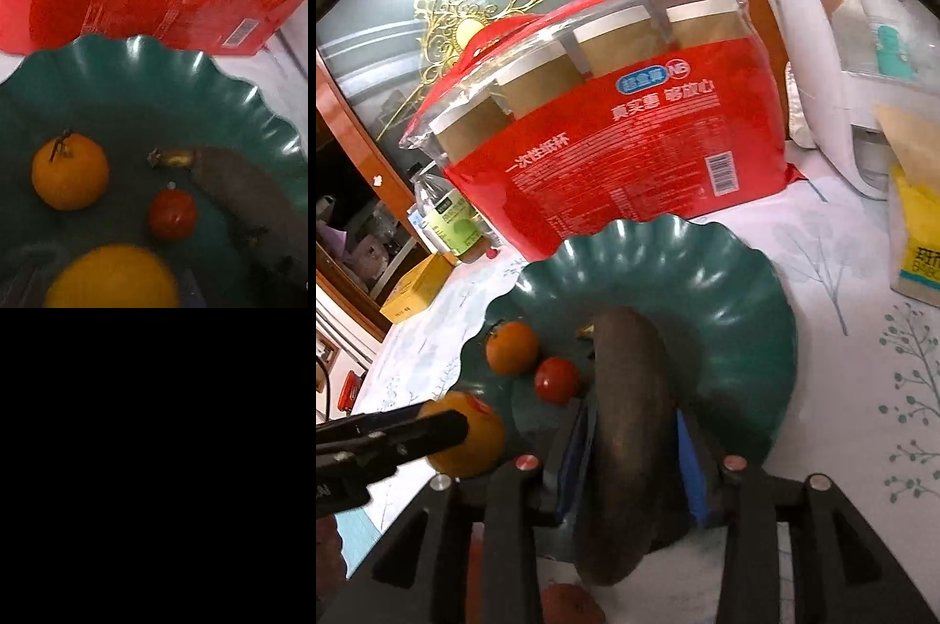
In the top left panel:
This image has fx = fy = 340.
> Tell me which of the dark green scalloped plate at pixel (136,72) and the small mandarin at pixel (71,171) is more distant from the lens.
dark green scalloped plate
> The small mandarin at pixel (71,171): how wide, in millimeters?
41
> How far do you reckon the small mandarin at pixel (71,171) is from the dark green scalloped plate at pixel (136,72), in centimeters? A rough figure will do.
12
